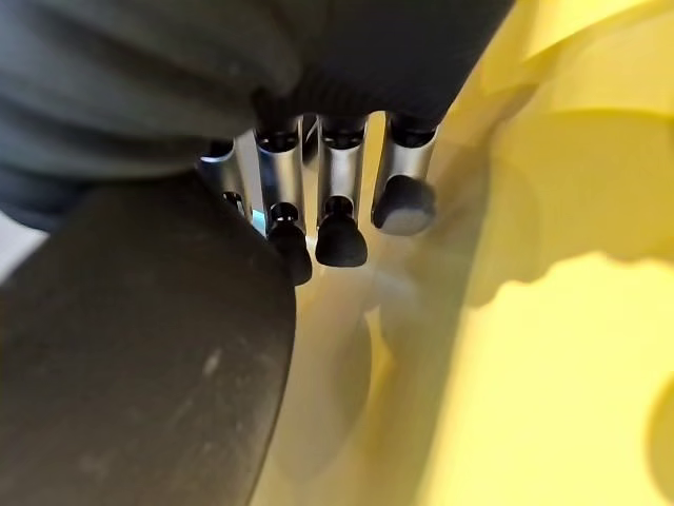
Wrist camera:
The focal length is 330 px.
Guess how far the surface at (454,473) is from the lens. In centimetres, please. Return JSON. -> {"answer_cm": 13.1}
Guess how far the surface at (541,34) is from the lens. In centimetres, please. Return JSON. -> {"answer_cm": 16.0}
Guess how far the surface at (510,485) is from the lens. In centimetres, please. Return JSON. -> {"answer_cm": 12.0}
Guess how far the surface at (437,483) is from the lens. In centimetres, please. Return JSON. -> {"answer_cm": 13.5}
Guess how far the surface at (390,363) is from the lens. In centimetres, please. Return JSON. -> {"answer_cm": 16.6}
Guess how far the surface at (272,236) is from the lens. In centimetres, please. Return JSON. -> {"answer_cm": 12.6}
